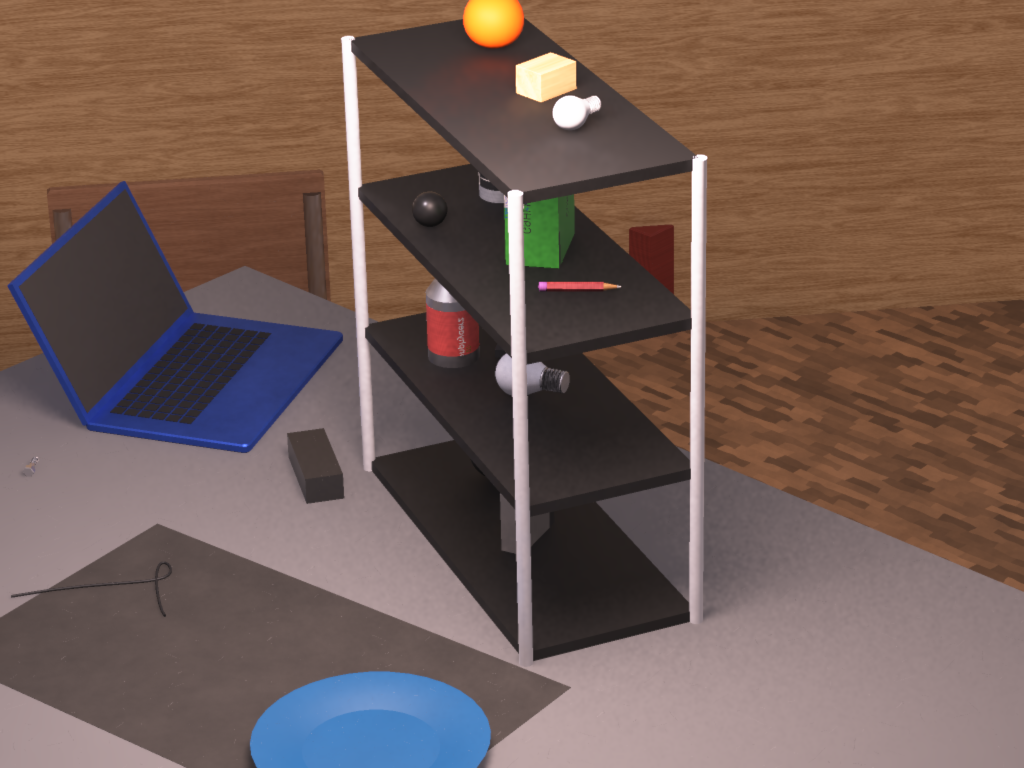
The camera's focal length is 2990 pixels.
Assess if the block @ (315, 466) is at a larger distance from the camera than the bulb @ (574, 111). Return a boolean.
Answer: True
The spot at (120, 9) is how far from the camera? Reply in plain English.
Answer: The z-distance from the camera to the spot at (120, 9) is 18.2 feet.
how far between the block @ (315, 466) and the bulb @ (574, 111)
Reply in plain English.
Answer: The real-world distance between the block @ (315, 466) and the bulb @ (574, 111) is approximately 2.2 feet.
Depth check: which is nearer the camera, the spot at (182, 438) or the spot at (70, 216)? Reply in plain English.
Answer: Of the two, the spot at (182, 438) and the spot at (70, 216), the one nearest the camera is the spot at (182, 438).
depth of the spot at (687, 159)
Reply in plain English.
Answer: The spot at (687, 159) has a depth from the camera of 10.1 feet.
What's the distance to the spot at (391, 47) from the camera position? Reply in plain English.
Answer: The camera sees the spot at (391, 47) at a depth of 11.1 feet.
